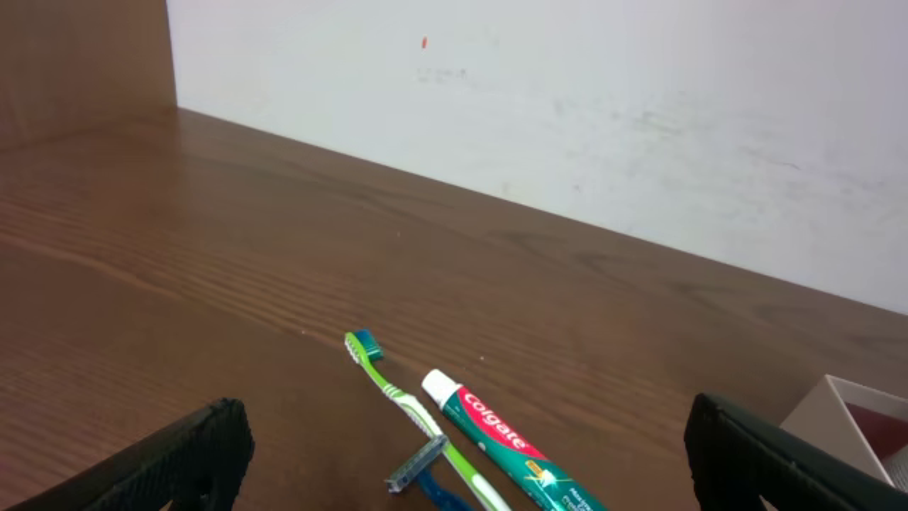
### An arrow drawn on the photo from the green toothbrush seen at column 363, row 348 to the toothpaste tube seen at column 505, row 452 points which way horizontally, left or right?
Right

### Which direction, left or right, do you sweep the green toothbrush seen at column 363, row 348 to get it closer to the gripper, as the camera sees it?
Right

